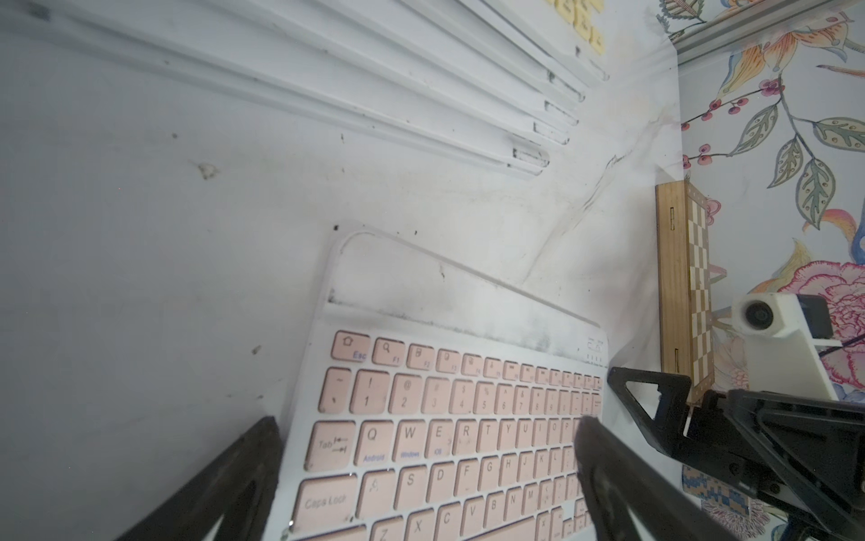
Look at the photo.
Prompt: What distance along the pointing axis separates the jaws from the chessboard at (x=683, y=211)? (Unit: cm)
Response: That'd be 27.9 cm.

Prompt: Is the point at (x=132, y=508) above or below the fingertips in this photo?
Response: The point at (x=132, y=508) appears below the fingertips in the photo.

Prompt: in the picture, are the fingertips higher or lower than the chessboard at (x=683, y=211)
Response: The fingertips are lower in the picture.

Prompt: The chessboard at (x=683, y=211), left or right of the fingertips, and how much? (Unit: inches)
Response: 11.7 in to the right to line up with the chessboard at (x=683, y=211).

